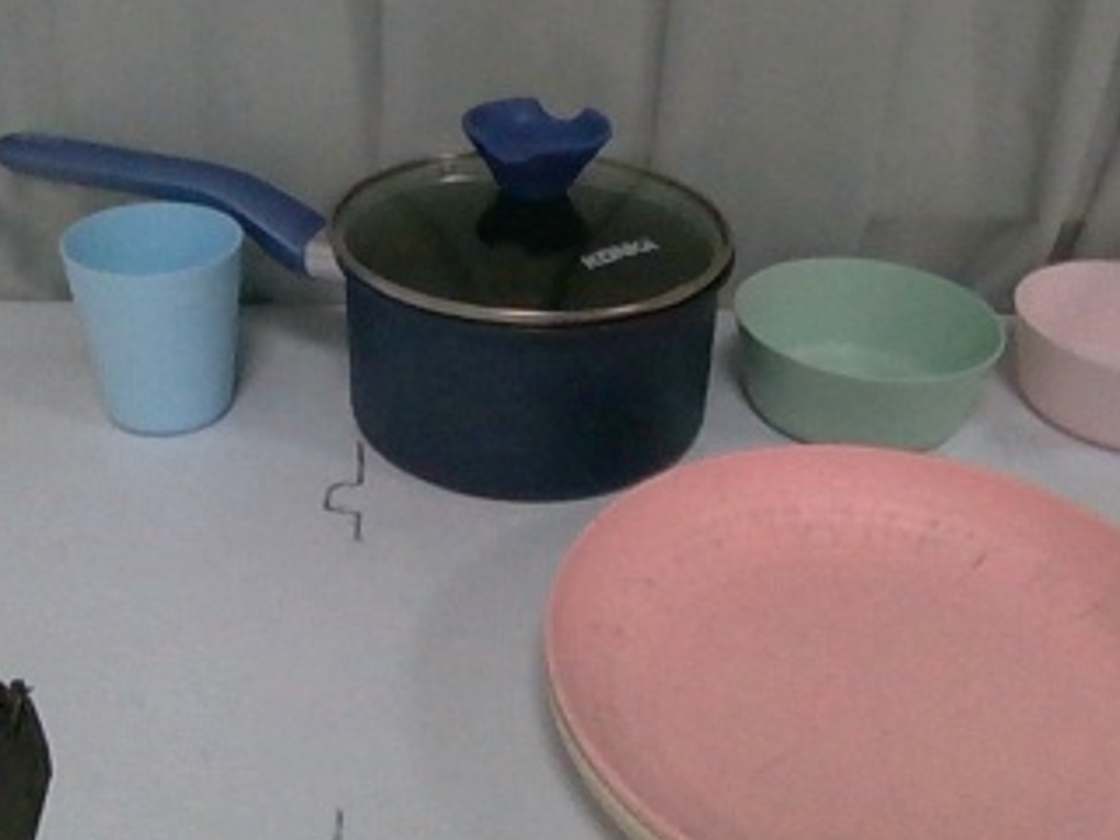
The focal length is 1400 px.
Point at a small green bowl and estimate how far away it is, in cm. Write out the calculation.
Location: (911, 330)
Opposite edges: (739, 341), (994, 363)
Apparent size = √((994 − 739)² + (363 − 341)²) = 256 px
True size ≈ 10.9 cm
Distance from the camera = focal length × true size / apparent size = 1400 × 10.9 / 256 = 59.6 cm
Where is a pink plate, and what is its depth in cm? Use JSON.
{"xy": [869, 687], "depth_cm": 46.4}
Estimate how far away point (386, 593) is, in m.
0.52
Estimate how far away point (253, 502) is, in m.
0.57
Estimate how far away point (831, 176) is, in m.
0.67
